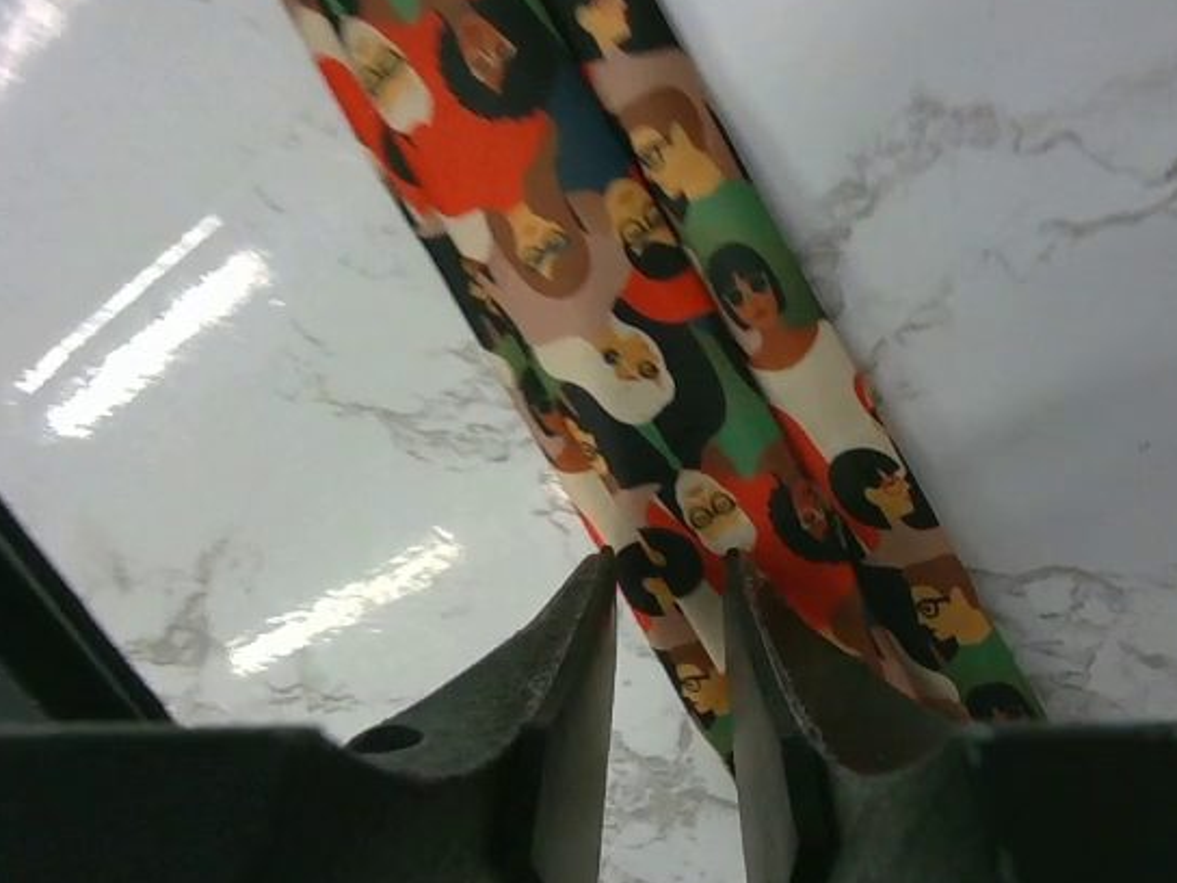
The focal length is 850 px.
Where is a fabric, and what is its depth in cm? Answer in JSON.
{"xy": [513, 78], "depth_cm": 12.6}
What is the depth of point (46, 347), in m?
0.18
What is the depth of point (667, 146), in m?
0.13
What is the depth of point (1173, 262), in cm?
12.4
